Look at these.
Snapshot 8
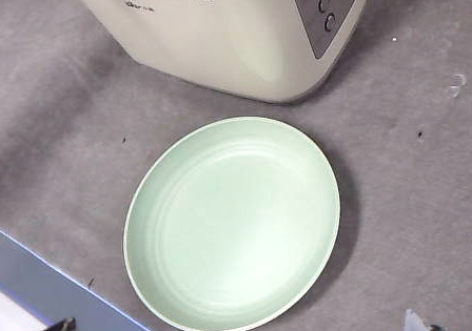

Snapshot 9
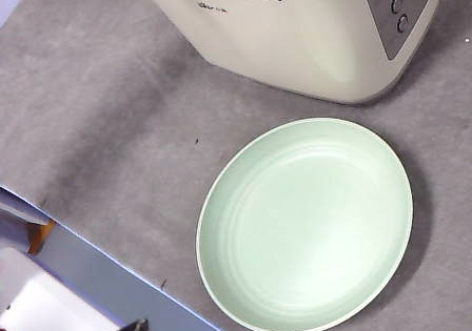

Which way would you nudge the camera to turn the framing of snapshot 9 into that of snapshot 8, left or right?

right

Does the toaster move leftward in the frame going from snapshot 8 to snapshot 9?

no

